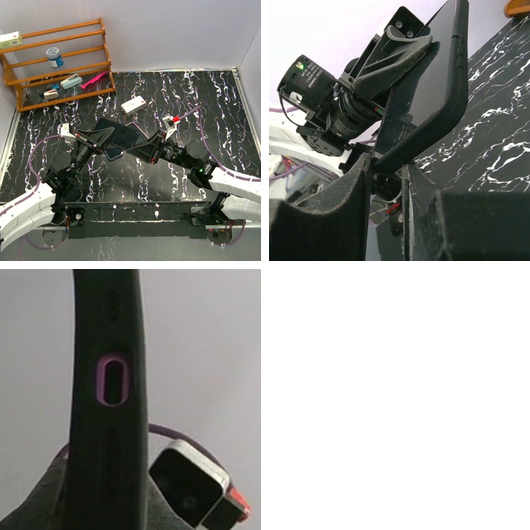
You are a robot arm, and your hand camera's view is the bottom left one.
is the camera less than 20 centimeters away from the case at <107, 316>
yes
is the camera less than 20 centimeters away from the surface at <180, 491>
no
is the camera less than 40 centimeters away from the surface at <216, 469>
yes
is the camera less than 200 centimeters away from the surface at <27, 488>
yes
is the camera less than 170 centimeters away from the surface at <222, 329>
yes
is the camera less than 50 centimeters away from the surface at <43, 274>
no
